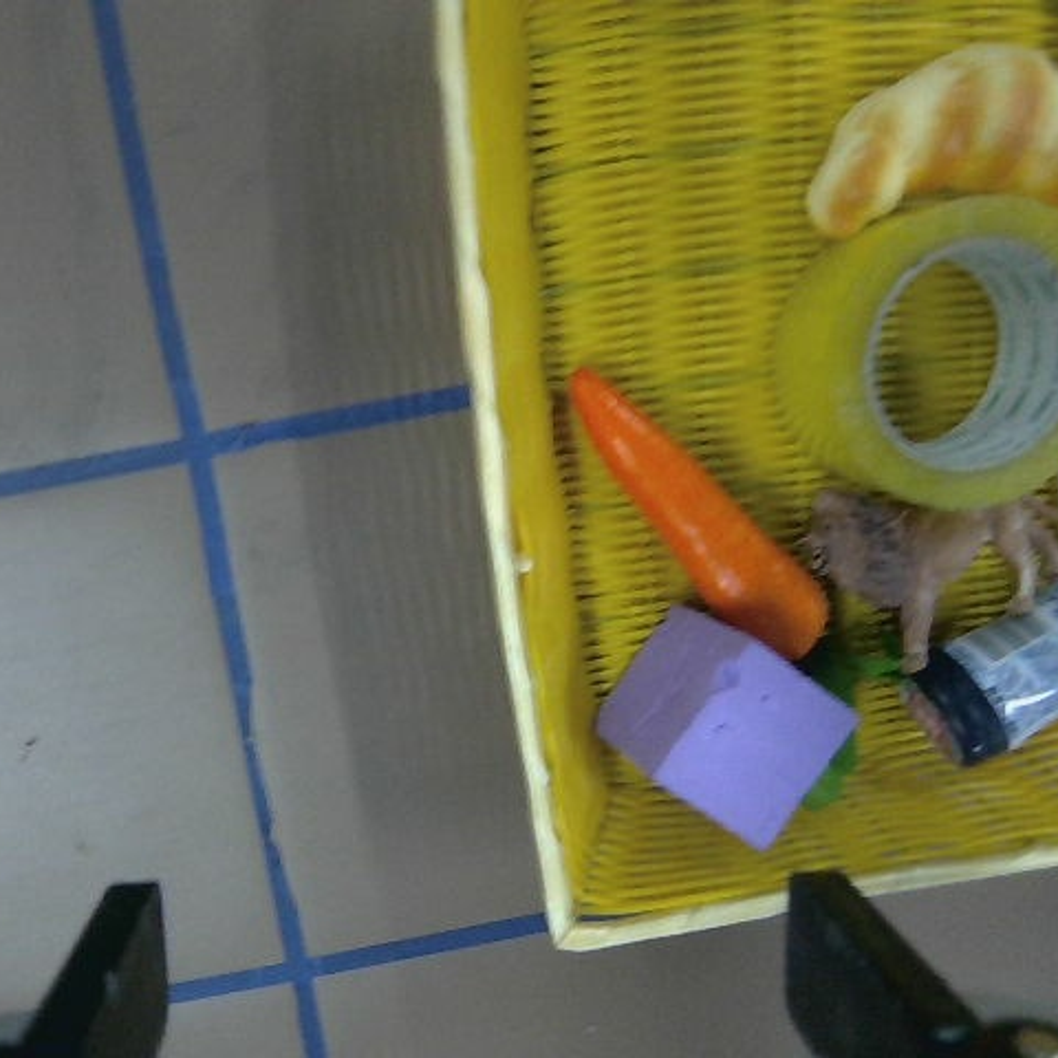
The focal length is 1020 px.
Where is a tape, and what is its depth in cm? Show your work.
Position in the image: (1032, 263)
Endpoints: (934, 206), (934, 505)
Apparent size = 505 − 206 = 299 px
Real size ≈ 10.6 cm
Distance = focal length × real size ÷ apparent size = 1020 × 10.6 ÷ 299 = 36.2 cm
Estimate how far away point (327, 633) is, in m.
0.428
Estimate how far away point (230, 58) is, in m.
0.382
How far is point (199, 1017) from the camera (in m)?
0.461
